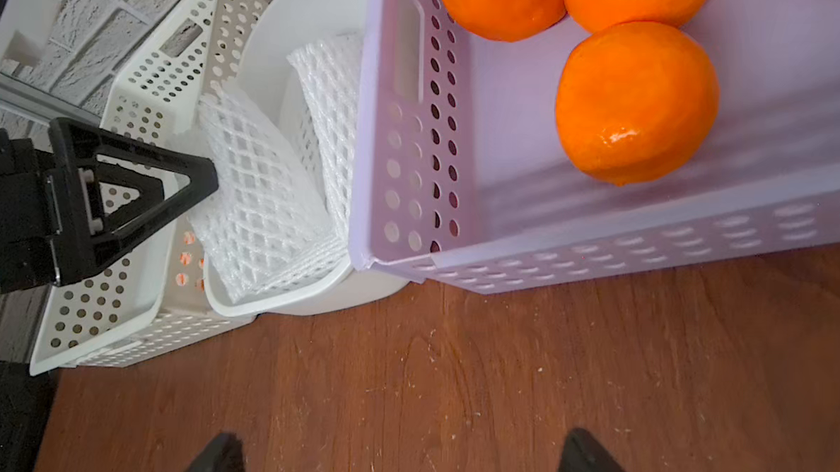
Input: In a 180-degree rotated copy of this photo, is the gripper to the left of the orange at pixel (x=636, y=109)?
Output: no
Input: For a person standing where the camera is and facing the same way, which hand, right or left, is nearer to the orange at pixel (x=636, y=109)?
Output: right
